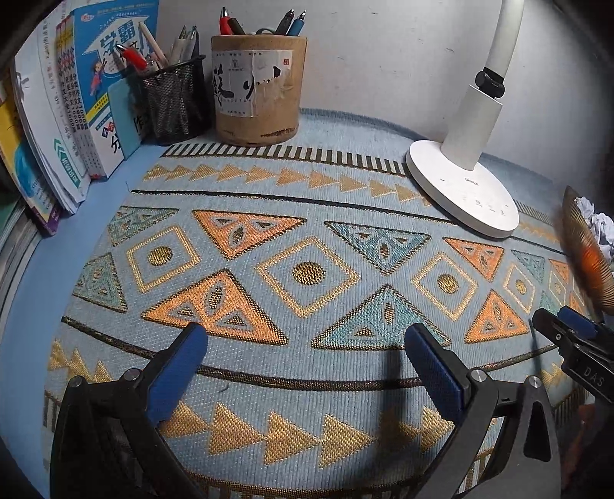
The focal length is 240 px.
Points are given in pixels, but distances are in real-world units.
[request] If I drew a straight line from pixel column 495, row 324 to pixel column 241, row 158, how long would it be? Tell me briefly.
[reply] They're about 267 mm apart.
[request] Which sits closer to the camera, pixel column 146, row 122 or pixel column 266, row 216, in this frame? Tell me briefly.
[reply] Closer: pixel column 266, row 216
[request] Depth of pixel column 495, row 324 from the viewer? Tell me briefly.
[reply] Roughly 130 mm from the viewpoint.
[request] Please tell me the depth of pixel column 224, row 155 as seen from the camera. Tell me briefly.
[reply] 215 mm from the camera.
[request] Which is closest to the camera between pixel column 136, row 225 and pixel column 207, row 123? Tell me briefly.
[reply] Pretty sure it's pixel column 136, row 225.
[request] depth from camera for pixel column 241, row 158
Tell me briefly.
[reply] Depth: 212 mm.
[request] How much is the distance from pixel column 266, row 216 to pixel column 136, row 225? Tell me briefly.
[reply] Around 109 mm.
